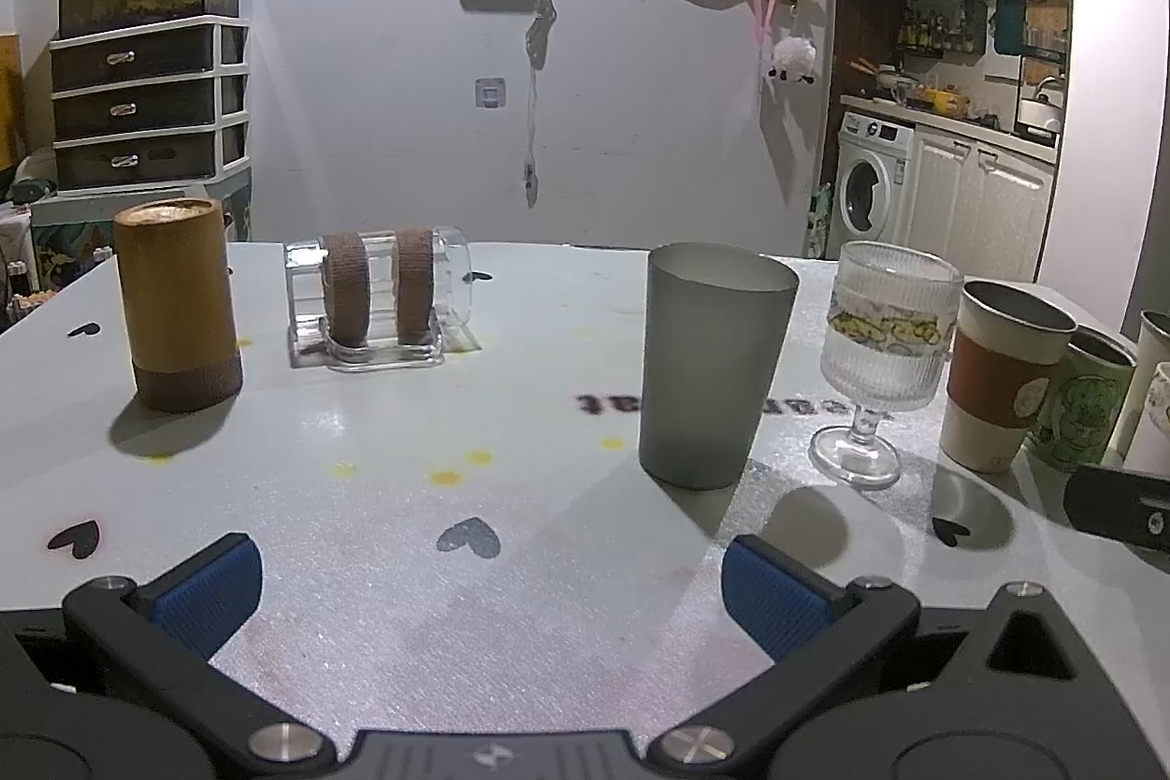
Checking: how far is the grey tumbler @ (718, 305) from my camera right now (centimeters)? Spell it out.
thirty centimetres
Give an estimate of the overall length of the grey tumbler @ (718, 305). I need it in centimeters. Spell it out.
thirteen centimetres
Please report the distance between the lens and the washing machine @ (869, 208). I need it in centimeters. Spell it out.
two hundred seventy-seven centimetres
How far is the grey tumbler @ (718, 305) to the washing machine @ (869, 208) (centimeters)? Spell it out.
three hundred four centimetres
